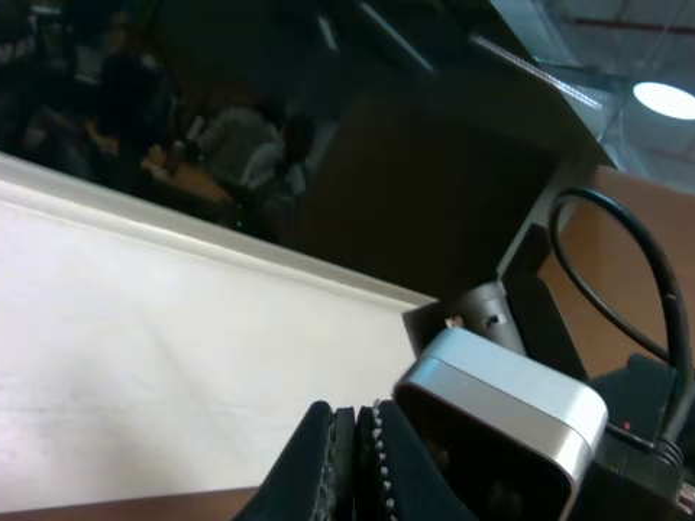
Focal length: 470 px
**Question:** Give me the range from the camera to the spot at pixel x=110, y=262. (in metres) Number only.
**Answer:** 0.473

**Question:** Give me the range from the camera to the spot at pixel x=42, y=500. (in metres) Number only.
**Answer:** 0.547

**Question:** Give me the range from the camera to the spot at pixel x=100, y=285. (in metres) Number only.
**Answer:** 0.477

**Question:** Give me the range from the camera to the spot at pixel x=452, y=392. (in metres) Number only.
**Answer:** 0.113

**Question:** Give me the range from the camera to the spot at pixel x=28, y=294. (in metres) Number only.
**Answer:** 0.442

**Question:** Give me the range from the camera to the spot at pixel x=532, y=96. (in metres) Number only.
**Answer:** 0.990

